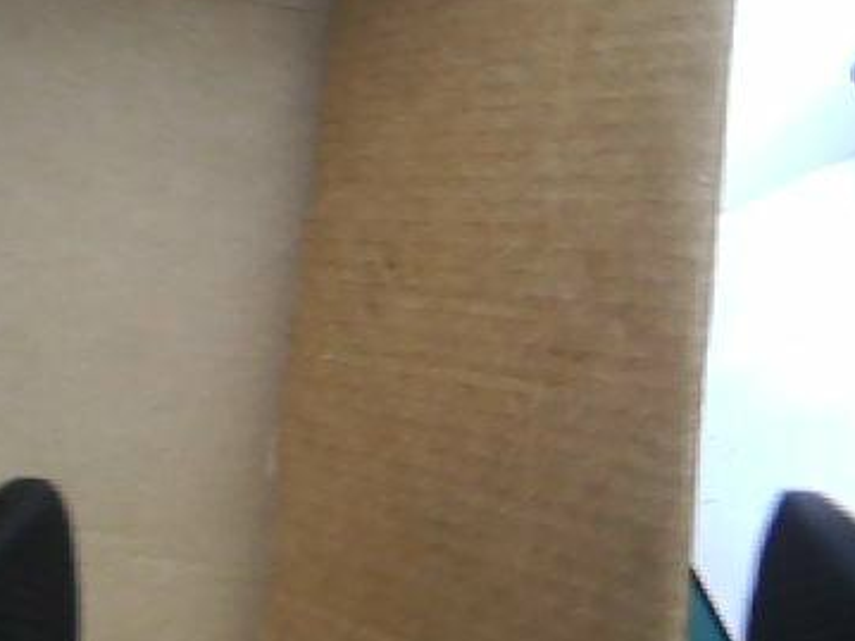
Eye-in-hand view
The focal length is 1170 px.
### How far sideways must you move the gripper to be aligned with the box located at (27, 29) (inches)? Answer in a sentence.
My estimate is 3.8in to the left.

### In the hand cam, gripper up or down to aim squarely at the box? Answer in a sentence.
It's up.

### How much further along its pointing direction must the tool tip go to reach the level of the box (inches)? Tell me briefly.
The box: 7.8in.

